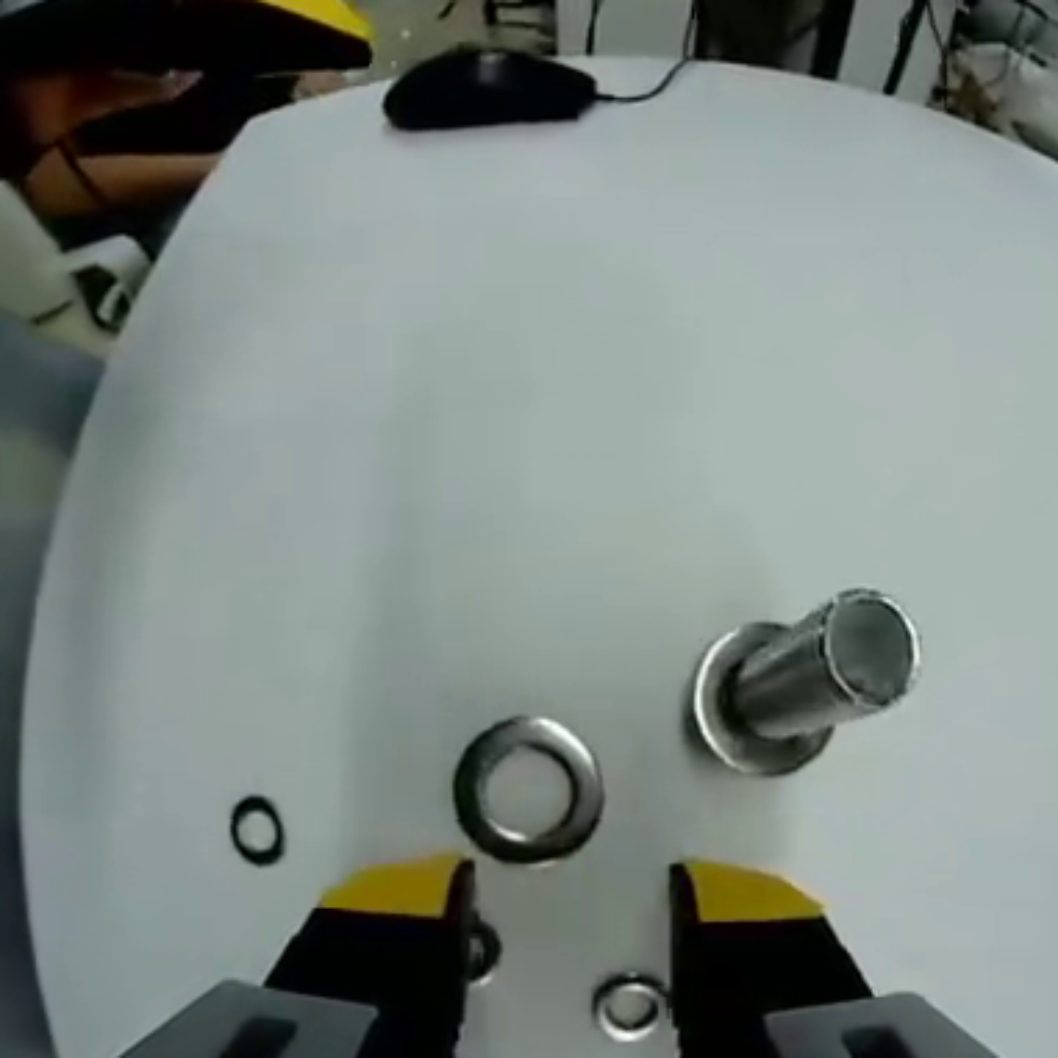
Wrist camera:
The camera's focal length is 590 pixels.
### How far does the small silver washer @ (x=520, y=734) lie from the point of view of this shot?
~140 millimeters

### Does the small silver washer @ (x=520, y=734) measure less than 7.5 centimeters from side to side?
yes

